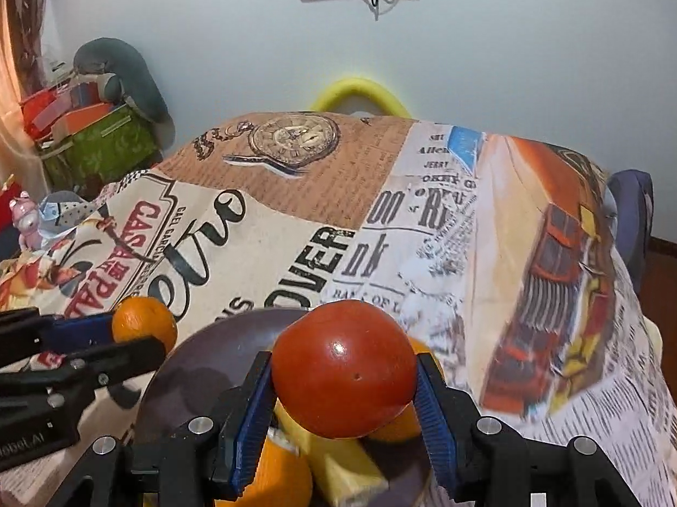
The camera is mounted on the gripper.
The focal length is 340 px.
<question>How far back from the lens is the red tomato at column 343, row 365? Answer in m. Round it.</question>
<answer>0.10m</answer>
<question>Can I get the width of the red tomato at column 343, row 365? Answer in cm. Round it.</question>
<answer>5cm</answer>
